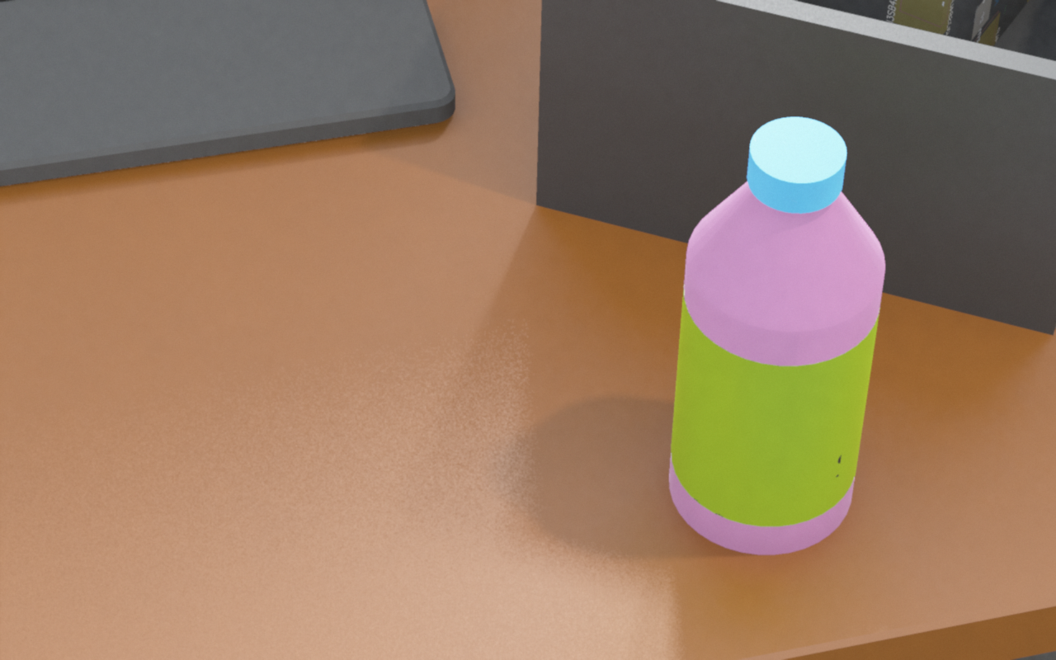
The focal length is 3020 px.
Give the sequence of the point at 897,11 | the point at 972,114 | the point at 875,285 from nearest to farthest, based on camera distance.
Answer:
the point at 875,285
the point at 972,114
the point at 897,11

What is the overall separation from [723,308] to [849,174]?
0.15 m

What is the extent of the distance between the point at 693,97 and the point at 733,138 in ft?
0.07

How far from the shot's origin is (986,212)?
107.4 cm

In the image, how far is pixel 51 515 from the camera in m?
1.04

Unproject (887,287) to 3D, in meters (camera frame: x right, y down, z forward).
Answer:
(0.133, -0.016, 1.116)

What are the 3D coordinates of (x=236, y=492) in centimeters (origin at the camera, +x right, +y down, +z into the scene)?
(-10.1, 5.6, 104.6)

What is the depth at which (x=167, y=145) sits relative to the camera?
3.779ft

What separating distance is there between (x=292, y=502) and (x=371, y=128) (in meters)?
0.19

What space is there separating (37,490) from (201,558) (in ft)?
0.22

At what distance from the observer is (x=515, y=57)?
1206 mm

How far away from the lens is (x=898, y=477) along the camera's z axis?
41.60 inches

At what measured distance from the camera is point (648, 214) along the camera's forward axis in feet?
3.71

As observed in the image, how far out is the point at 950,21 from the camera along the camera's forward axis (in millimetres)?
1142

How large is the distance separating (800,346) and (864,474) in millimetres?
115

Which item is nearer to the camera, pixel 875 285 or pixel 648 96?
pixel 875 285

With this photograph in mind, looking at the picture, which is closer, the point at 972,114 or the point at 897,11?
the point at 972,114

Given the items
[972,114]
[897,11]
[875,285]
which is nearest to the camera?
[875,285]

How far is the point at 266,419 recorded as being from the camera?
1070 millimetres

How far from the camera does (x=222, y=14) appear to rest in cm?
120.2

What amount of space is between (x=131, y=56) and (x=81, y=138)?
0.163 ft

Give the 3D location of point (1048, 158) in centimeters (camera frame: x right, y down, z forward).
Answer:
(18.0, -5.9, 104.7)
